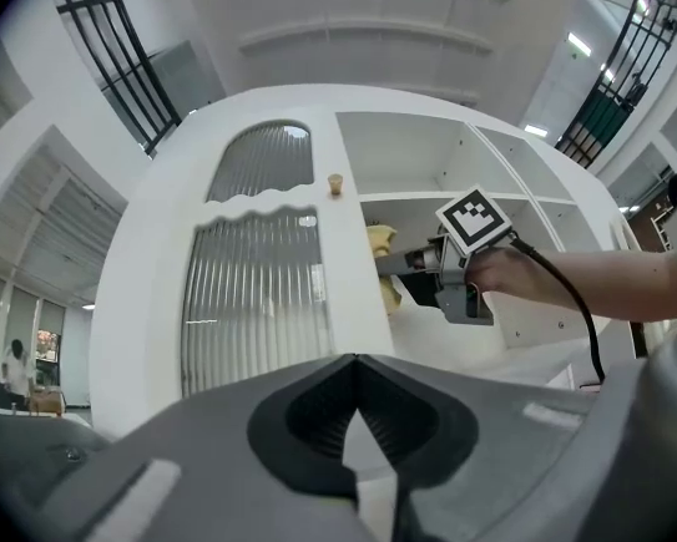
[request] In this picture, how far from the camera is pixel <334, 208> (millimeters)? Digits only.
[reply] 236
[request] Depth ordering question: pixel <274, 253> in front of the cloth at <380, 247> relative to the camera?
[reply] yep
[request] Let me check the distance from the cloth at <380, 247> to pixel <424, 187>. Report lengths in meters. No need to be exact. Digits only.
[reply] 0.46
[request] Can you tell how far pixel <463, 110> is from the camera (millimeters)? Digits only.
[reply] 834
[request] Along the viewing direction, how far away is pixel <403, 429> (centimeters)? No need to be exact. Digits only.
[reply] 7
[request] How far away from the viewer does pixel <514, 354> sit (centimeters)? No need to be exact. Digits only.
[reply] 35
